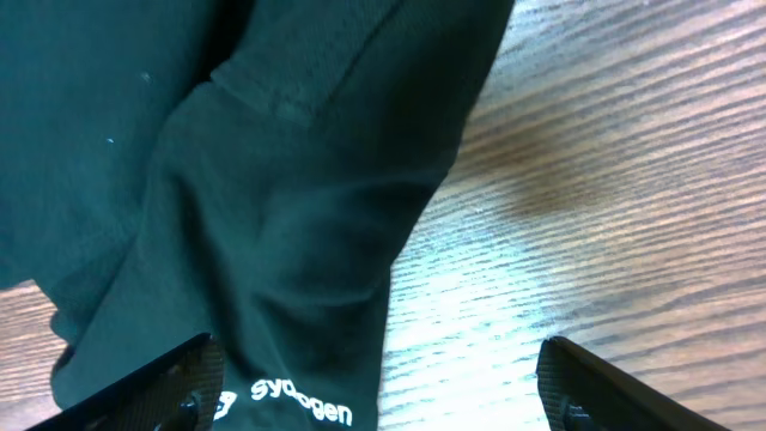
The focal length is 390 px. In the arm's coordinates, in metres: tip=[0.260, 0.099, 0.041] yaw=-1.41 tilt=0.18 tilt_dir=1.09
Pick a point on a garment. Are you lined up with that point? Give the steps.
Garment: at (230, 131)
Going straight down, the gripper lands at: (399, 264)
Offset right in the image ≈ -0.056 m
Offset up in the image ≈ 0.048 m
Image right, in the arm's axes = (cos(yaw), sin(yaw)) = (cos(-1.41), sin(-1.41)) = (0.160, -0.987)
Image up, in the arm's axes = (-sin(yaw), cos(yaw)) = (0.987, 0.160)
Move = offset right × image right + offset up × image up = -0.056 × (0.160, -0.987) + 0.048 × (0.987, 0.160) = (0.038, 0.063) m
Target = tip + move = (0.260, 0.099) + (0.038, 0.063) = (0.298, 0.162) m
Length of the move = √(0.038² + 0.063²) = 0.074 m
Lined up (within 0.02 m)? 0.074 ≥ 0.02, so no
